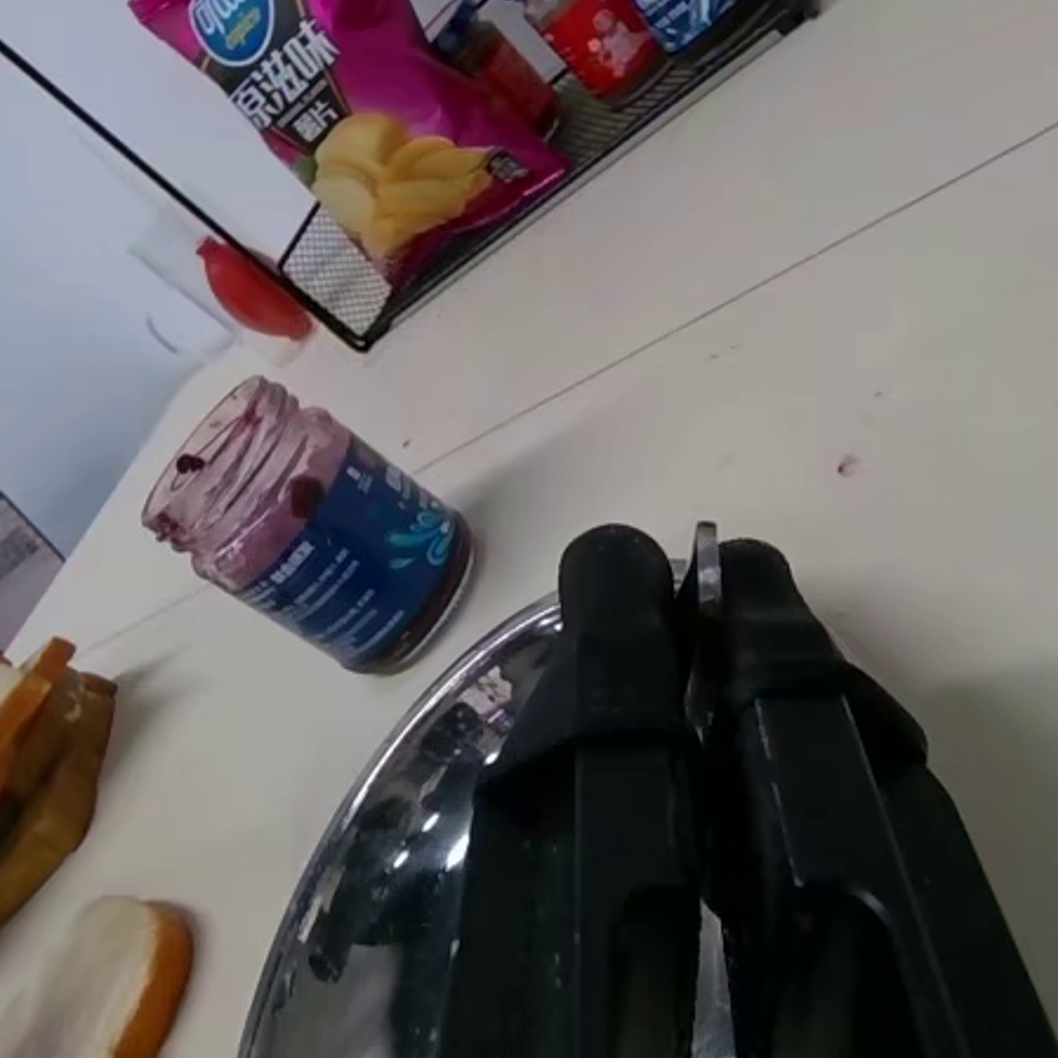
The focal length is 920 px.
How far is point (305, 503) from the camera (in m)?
0.244
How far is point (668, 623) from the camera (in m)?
0.083
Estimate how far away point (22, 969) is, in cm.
34.2
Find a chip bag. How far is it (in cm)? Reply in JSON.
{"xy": [312, 41], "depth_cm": 41.6}
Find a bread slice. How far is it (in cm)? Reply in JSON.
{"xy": [97, 1014], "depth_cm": 24.7}
